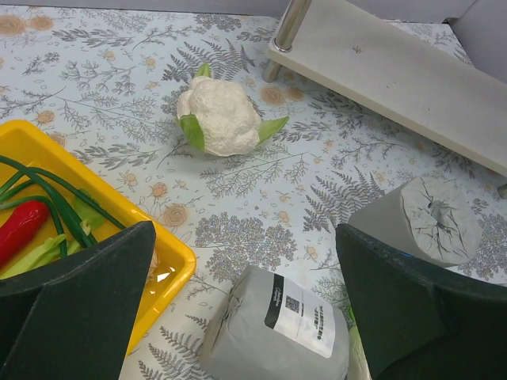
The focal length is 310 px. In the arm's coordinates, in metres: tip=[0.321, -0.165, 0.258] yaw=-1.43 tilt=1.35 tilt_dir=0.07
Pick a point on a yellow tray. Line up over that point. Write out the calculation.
Yellow tray: pixel (25, 144)
Where the gripper would land: (190, 296)
Gap right in the picture ≈ -0.191 m
Gap up in the picture ≈ 0.138 m
Picture right, in the arm's axes = (cos(yaw), sin(yaw)) = (cos(-1.43), sin(-1.43)) = (0.140, -0.990)
Picture up, in the arm's axes = (-sin(yaw), cos(yaw)) = (0.990, 0.140)
Move = gap right × picture right + gap up × picture up = -0.191 × (0.140, -0.990) + 0.138 × (0.990, 0.140) = (0.110, 0.208) m
Goal = tip + move = (0.321, -0.165) + (0.110, 0.208) = (0.431, 0.043) m
Distance to move = √(0.110² + 0.208²) = 0.235 m
Already lined up (within 0.02 m)? 0.235 ≥ 0.02, so no
